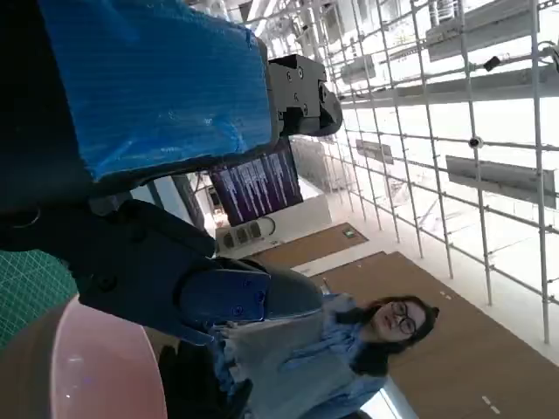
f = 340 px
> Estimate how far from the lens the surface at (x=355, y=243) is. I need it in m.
4.64 m
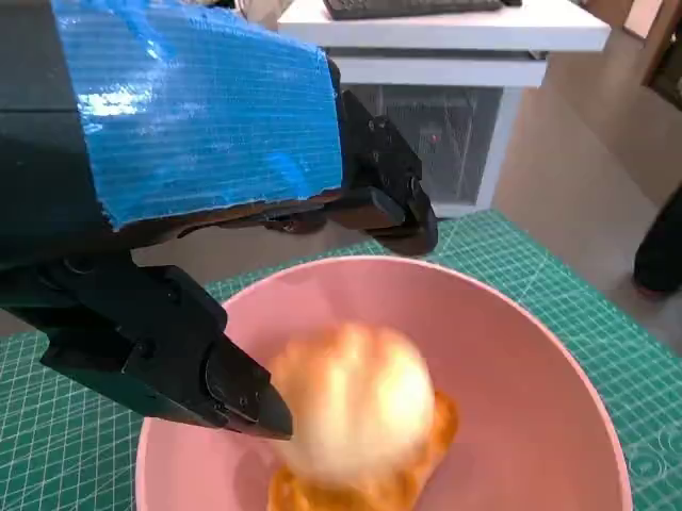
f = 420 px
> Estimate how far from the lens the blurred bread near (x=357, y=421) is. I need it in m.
0.18 m
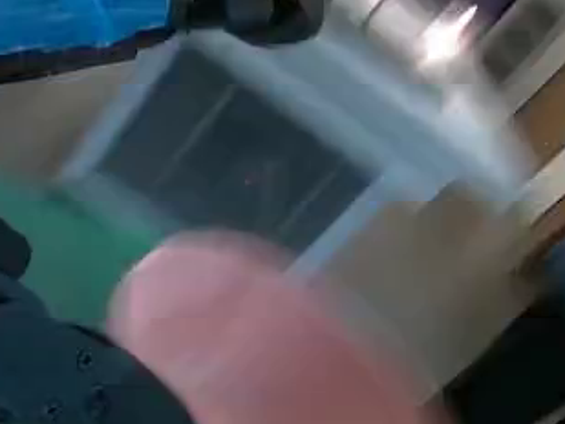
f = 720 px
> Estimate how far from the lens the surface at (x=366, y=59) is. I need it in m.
1.31 m
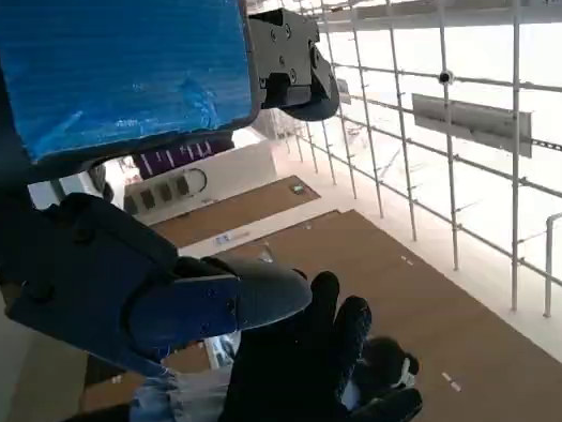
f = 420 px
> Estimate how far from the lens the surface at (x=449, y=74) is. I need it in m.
3.05 m
